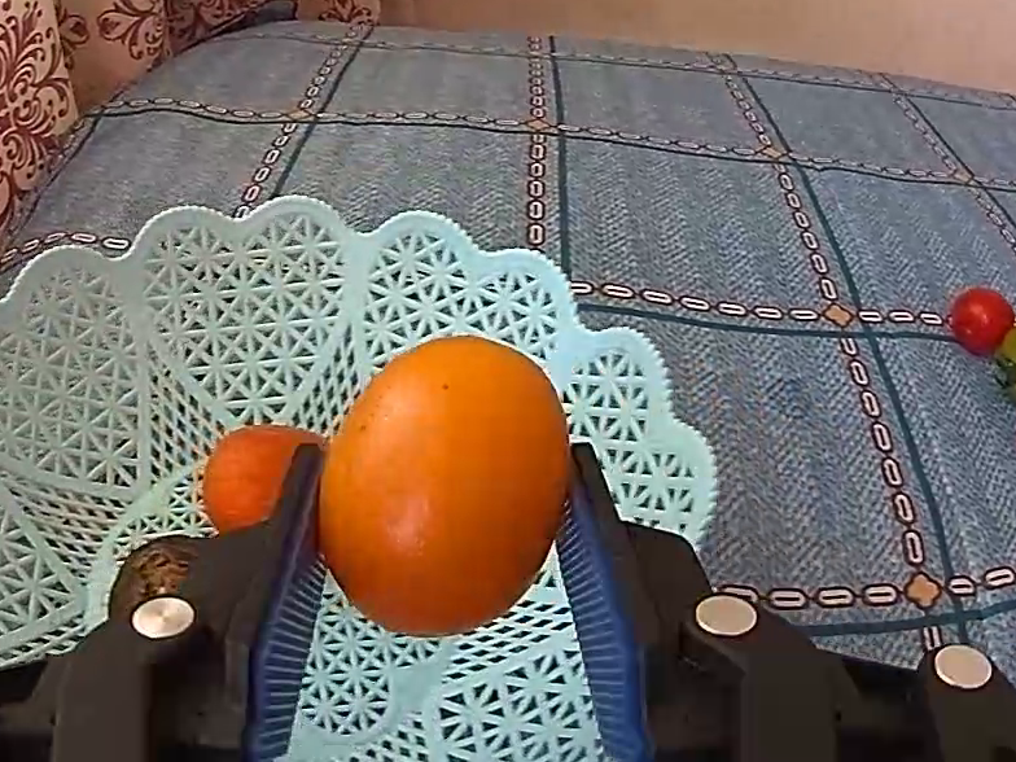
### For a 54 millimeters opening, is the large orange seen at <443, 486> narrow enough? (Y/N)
Y

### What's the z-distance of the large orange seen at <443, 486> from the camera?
Approximately 97 millimeters.

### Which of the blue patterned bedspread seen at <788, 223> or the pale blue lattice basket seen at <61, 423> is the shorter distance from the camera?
The nearer one is the pale blue lattice basket.

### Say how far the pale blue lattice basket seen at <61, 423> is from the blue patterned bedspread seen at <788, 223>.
About 310 millimeters apart.

